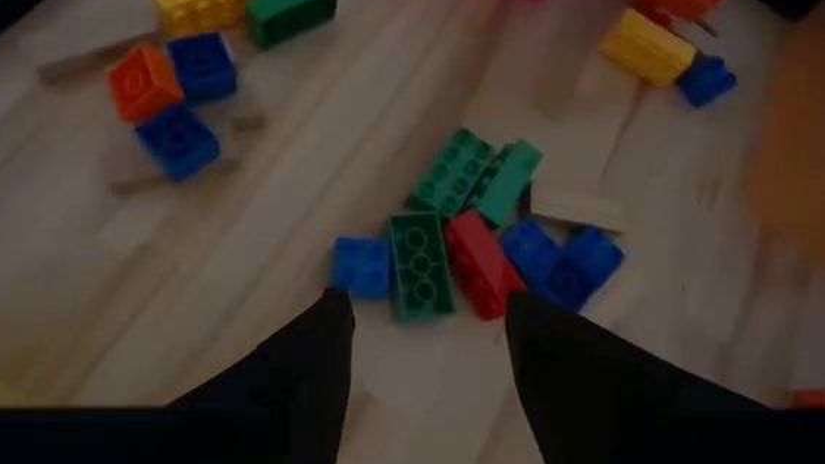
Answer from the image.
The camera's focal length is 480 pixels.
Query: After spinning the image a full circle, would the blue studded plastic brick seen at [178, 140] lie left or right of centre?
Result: left
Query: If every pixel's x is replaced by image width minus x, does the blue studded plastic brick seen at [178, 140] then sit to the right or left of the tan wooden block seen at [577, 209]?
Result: right
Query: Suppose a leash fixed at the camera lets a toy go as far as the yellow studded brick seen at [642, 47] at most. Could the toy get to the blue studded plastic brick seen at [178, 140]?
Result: yes
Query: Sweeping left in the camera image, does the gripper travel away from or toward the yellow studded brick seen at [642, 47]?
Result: away from
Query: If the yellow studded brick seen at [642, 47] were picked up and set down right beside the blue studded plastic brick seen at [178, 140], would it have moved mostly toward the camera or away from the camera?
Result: toward the camera
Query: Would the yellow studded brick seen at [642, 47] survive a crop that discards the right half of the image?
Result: no
